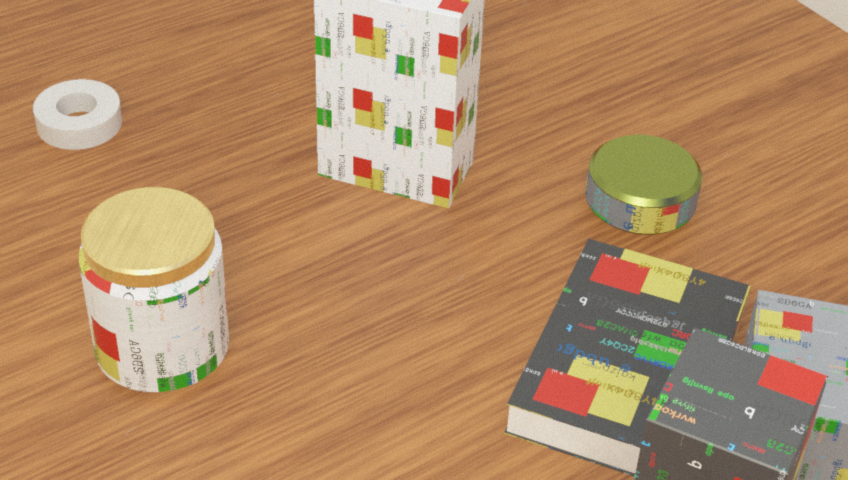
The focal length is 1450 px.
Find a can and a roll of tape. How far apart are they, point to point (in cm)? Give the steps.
Can: at (643, 184), depth ≈ 107.1 cm
Roll of tape: at (79, 126), depth ≈ 112.7 cm
Gap across the image ≈ 43.3 cm
Depth gap = 112.7 − 107.1 = 5.6 cm
Total distance = √(gap across the image² + depth gap²) = √(43.3² + 5.6²) = 43.7 cm
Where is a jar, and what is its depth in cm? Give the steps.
Position in the image: (154, 289)
Opposite edges: (139, 188), (172, 389)
Size in pixels = √((172 − 139)² + (389 − 188)²) = 204 px
Actual size ≈ 13.2 cm
Distance from the camera = focal length × actual size / size in pixels = 1450 × 13.2 / 204 = 93.8 cm
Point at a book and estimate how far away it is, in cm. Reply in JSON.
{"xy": [615, 351], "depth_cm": 95.2}
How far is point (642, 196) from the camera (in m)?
1.061
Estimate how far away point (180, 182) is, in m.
1.110
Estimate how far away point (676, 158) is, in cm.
109.5
